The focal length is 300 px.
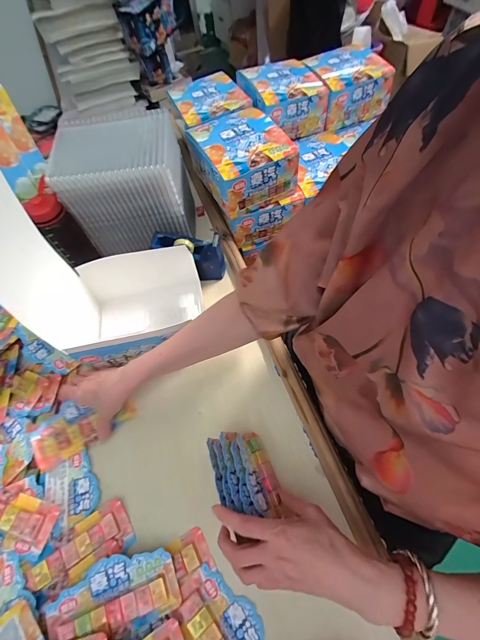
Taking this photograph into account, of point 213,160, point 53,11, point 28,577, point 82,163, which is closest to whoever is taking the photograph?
point 28,577

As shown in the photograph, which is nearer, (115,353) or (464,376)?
(464,376)

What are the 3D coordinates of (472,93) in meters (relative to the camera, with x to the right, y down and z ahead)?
(0.119, -0.116, 0.154)

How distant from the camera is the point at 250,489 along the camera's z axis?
36.2cm

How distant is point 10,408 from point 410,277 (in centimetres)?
57.5

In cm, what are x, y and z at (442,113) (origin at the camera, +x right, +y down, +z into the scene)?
(11.0, -11.2, 16.3)

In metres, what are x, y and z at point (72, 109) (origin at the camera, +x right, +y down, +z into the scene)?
(-0.974, -1.222, 1.745)

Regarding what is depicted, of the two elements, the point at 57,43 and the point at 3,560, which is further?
the point at 57,43

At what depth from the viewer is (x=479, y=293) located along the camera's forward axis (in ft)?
0.557

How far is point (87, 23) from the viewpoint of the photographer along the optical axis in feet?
4.619

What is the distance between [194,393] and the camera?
0.490 m

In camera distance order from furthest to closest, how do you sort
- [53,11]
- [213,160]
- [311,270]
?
[53,11], [213,160], [311,270]

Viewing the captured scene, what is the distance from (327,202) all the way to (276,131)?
385 millimetres

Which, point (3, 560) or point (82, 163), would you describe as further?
point (82, 163)

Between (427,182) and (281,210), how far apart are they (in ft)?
1.475

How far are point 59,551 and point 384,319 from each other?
47.4 cm

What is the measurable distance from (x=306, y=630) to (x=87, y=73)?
7.415 feet

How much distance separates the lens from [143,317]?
0.568 meters

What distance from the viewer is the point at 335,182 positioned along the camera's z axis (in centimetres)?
26.0

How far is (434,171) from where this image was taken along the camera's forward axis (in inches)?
7.37

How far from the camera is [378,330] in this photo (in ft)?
0.823

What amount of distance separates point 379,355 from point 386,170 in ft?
0.481
